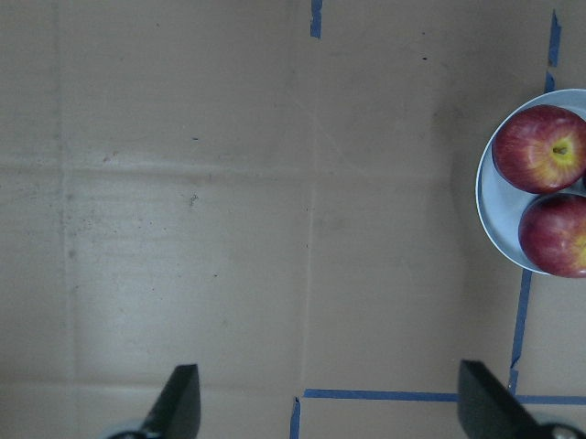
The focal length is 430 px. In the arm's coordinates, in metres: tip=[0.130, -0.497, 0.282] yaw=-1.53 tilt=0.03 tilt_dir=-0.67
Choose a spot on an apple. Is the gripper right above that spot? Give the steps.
Apple: at (540, 145)
Where the gripper would land: (303, 255)
Gap right in the image ≈ 0.201 m
Gap up in the image ≈ 0.101 m
Image right, in the arm's axes = (cos(yaw), sin(yaw)) = (cos(-1.53), sin(-1.53)) = (0.041, -0.999)
Image up, in the arm's axes = (-sin(yaw), cos(yaw)) = (0.999, 0.041)
Move = gap right * image right + gap up * image up = 0.201 * (0.041, -0.999) + 0.101 * (0.999, 0.041) = (0.109, -0.197) m
Goal = tip + move = (0.130, -0.497) + (0.109, -0.197) = (0.239, -0.694) m
Distance to move = sqrt(0.109^2 + (-0.197)^2) = 0.225 m
Lined up (within 0.02 m)? 0.225 >= 0.02, so no
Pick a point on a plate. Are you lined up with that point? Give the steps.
Plate: at (501, 205)
Where the gripper would land: (303, 255)
Gap right in the image ≈ 0.201 m
Gap up in the image ≈ 0.048 m
Image right, in the arm's axes = (cos(yaw), sin(yaw)) = (cos(-1.53), sin(-1.53)) = (0.041, -0.999)
Image up, in the arm's axes = (-sin(yaw), cos(yaw)) = (0.999, 0.041)
Move = gap right * image right + gap up * image up = 0.201 * (0.041, -0.999) + 0.048 * (0.999, 0.041) = (0.056, -0.199) m
Goal = tip + move = (0.130, -0.497) + (0.056, -0.199) = (0.186, -0.696) m
Distance to move = sqrt(0.056^2 + (-0.199)^2) = 0.207 m
Lined up (within 0.02 m)? 0.207 >= 0.02, so no
